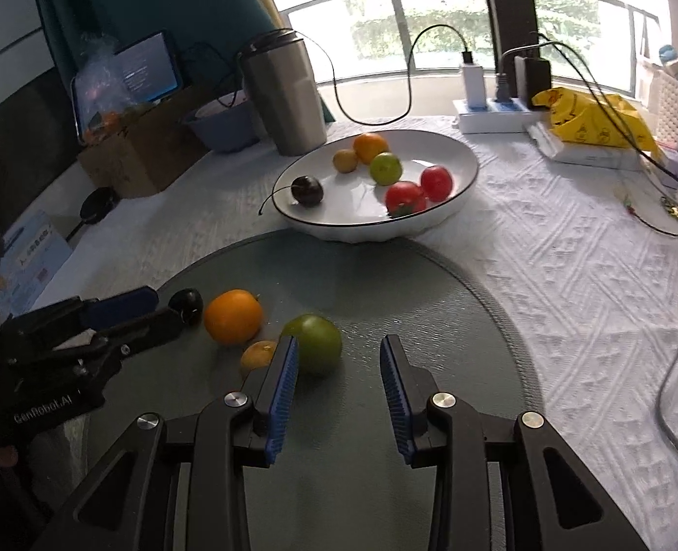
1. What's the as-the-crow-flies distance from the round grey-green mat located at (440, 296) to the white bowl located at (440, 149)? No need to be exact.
161 mm.
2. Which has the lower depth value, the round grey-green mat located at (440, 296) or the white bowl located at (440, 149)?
The round grey-green mat.
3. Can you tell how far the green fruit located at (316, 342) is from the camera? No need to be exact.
140 mm.
